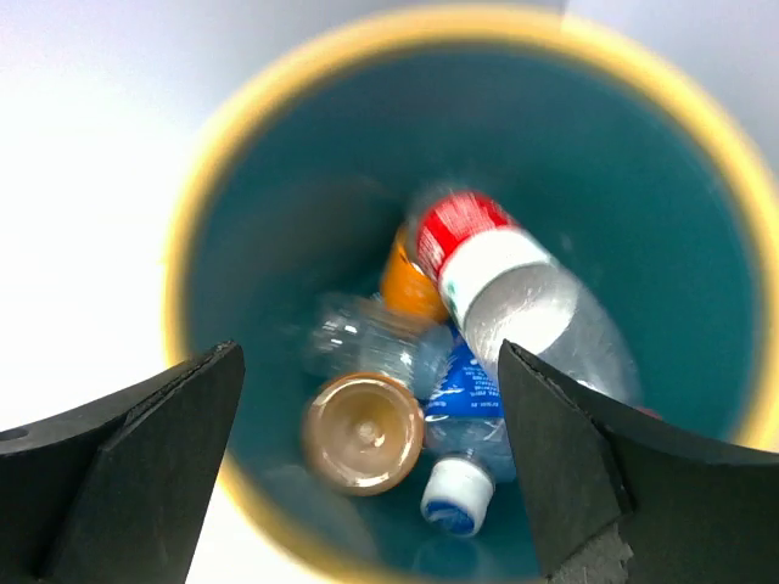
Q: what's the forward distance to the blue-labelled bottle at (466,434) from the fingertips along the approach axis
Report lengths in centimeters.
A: About 2.3 cm, forward only.
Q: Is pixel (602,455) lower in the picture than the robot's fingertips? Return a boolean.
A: True.
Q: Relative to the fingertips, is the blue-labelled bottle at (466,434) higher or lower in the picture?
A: In the picture, the blue-labelled bottle at (466,434) appears lower than the fingertips.
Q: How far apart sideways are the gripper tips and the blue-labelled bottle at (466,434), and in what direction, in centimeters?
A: Probably 4.7 cm to the right.
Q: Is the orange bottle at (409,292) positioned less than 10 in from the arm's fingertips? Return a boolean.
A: true
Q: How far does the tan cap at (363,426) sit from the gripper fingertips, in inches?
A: Approximately 5.0 in.
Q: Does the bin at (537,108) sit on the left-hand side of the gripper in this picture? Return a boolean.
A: false
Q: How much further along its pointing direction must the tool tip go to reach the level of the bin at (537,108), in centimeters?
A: About 15.2 cm, forward only.
